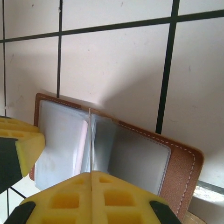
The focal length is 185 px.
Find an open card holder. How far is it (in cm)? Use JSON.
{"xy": [180, 163], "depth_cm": 11.5}
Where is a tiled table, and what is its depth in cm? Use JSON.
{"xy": [115, 65], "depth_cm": 14.2}
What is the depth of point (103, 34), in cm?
14.5
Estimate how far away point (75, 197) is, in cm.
7.0
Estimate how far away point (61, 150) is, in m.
0.169
